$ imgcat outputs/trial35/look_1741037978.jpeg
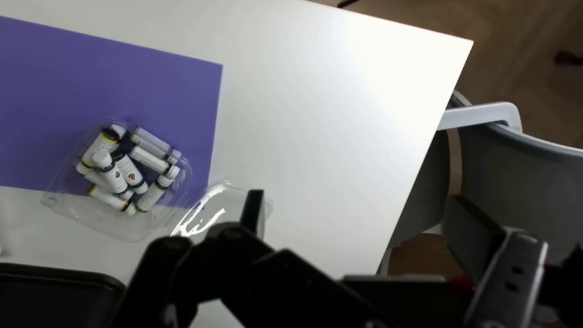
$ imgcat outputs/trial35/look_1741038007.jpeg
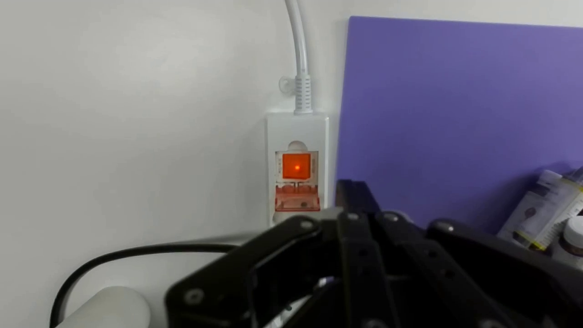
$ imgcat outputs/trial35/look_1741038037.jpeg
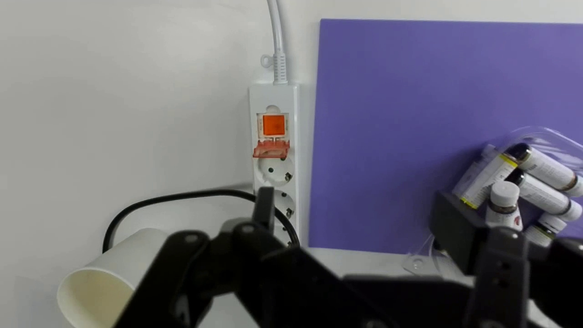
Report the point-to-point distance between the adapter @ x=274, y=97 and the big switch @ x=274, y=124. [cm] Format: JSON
{"estimate_cm": 2.6}
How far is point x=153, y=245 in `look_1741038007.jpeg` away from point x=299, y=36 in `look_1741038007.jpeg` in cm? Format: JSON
{"estimate_cm": 22.6}
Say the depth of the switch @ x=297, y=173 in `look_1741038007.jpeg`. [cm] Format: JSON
{"estimate_cm": 25.5}
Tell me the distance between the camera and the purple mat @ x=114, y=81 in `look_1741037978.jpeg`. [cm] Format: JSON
{"estimate_cm": 47.9}
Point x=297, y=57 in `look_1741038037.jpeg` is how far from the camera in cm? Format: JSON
{"estimate_cm": 34.5}
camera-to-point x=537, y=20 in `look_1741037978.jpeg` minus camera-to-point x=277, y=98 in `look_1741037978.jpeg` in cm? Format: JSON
{"estimate_cm": 99.4}
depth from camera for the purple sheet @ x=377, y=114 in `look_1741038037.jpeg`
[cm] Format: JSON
{"estimate_cm": 35.7}
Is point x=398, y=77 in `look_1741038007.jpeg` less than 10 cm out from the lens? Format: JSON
{"estimate": false}
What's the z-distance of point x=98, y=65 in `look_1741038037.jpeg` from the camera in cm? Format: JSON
{"estimate_cm": 36.4}
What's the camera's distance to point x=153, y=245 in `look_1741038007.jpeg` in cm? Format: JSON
{"estimate_cm": 30.9}
